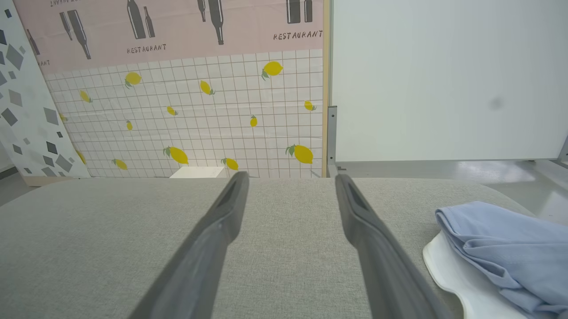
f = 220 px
Seen from the wrist camera, is moving the garment at (x=511, y=244) toward the lemon-patterned grid at (x=184, y=118) a move to the right or to the left?
left
I'm curious, is the lemon-patterned grid at (x=184, y=118) narrower than 0.25 meters?
nope
So to get the lemon-patterned grid at (x=184, y=118) to the garment at (x=511, y=244), are we moving it closer to the camera or farther from the camera?
closer
Answer down or up: on screen, which way is the garment at (x=511, y=244) from the lemon-patterned grid at (x=184, y=118)?
down
